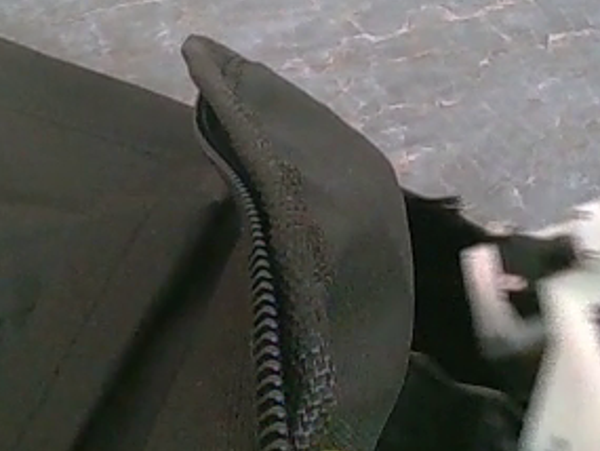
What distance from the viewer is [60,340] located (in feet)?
1.121

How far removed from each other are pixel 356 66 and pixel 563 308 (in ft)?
1.049

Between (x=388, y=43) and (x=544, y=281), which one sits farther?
(x=388, y=43)

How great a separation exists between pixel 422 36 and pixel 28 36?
25.1cm

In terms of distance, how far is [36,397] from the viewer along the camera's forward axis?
0.328 metres

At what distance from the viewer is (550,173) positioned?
1.581ft

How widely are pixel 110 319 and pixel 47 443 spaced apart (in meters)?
0.055

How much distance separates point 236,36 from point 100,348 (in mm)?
256

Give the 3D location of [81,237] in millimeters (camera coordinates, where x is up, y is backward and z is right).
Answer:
(-5, -368, -98)

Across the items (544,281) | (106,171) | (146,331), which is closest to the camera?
(544,281)

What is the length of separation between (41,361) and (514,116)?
1.026 feet

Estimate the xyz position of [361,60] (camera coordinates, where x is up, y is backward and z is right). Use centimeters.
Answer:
(10.4, -51.8, 3.8)

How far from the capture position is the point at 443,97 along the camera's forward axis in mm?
507

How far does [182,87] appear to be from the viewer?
0.496 metres

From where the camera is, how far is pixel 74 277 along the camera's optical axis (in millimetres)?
357

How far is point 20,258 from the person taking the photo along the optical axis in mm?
364

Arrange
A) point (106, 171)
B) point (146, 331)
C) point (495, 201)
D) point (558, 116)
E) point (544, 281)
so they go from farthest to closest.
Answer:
point (558, 116) > point (495, 201) > point (106, 171) > point (146, 331) > point (544, 281)

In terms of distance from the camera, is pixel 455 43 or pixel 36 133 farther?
pixel 455 43

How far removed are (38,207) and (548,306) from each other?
0.243 metres

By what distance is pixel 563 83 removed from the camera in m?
0.518

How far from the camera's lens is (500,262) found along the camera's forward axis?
245 mm

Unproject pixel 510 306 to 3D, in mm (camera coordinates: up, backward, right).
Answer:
(-23, -238, 60)
